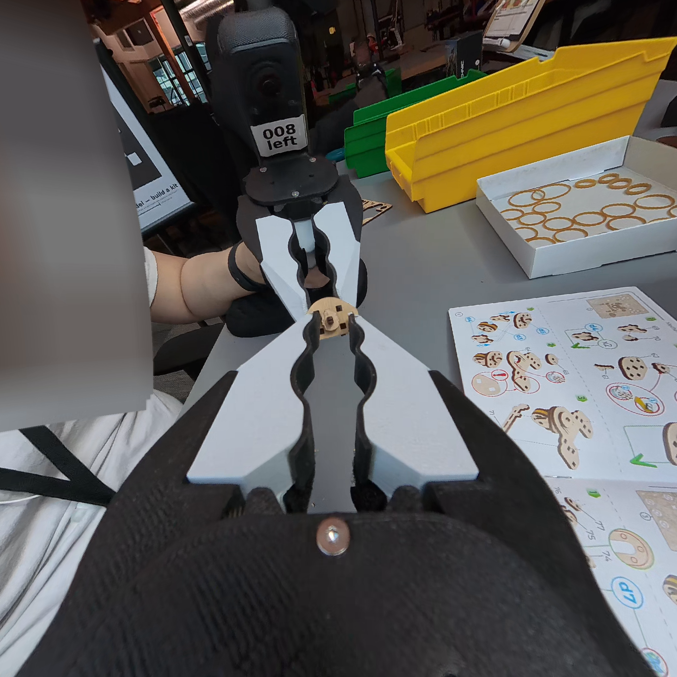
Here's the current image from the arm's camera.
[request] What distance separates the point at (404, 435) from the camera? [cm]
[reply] Close to 7.3 centimeters.
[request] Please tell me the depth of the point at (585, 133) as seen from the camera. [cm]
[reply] Maybe 35.7 centimeters.
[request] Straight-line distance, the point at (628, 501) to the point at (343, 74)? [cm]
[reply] My estimate is 467.4 centimeters.
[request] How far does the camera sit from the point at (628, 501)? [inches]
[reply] I'd say 5.6 inches.
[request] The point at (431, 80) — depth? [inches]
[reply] Estimated at 45.6 inches.
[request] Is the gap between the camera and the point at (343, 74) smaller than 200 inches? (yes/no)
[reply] Yes.
